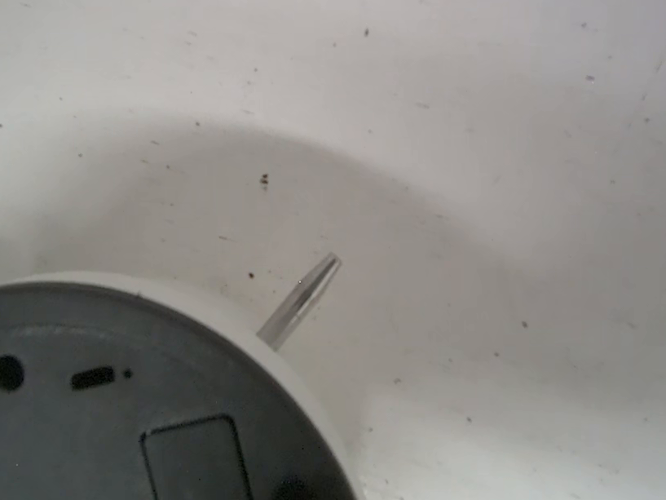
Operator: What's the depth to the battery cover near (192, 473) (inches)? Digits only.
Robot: 3.3
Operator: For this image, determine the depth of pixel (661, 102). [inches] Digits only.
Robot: 5.0
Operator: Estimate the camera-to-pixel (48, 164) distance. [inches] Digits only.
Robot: 4.9
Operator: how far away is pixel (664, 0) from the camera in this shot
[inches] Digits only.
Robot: 4.9
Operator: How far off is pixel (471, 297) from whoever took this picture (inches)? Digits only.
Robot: 5.2
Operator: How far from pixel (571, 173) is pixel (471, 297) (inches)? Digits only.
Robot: 1.3
